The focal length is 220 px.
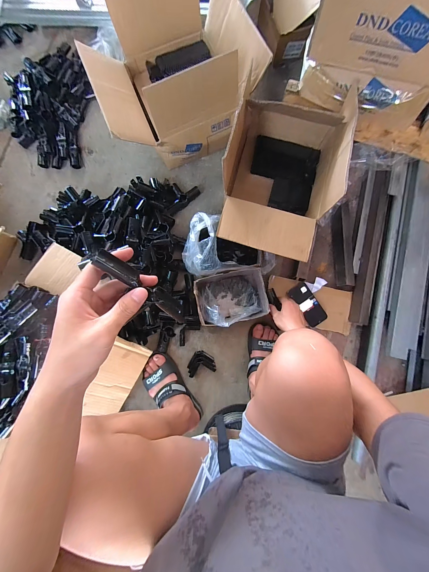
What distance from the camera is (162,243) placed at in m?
0.64

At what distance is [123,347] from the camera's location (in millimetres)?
596

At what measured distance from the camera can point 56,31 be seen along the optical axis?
32.62 inches

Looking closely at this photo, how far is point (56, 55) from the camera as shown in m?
0.80

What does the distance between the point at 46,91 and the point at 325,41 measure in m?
0.87

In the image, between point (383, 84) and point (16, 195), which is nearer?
point (383, 84)

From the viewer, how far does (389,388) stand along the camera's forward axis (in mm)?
701

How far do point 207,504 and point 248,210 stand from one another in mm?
610

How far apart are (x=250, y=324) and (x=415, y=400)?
54.7 centimetres

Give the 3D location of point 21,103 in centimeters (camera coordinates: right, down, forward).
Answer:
(-66.5, -62.9, 74.5)

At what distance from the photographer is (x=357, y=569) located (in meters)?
0.18

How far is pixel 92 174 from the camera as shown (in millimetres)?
793

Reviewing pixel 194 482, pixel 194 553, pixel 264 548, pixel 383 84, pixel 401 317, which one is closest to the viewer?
pixel 264 548

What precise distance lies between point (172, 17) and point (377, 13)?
588mm

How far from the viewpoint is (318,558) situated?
0.19 metres

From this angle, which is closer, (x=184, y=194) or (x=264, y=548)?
(x=264, y=548)

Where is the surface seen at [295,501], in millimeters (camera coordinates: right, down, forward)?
(91, 241, 242)

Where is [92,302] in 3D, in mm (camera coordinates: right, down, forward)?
(-139, 18, 246)

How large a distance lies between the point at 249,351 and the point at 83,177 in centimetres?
85.8

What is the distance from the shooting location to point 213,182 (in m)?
0.78

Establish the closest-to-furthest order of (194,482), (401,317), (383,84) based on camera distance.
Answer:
(194,482)
(383,84)
(401,317)

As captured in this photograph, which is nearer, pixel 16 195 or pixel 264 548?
pixel 264 548

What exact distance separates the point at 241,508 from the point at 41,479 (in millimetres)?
221
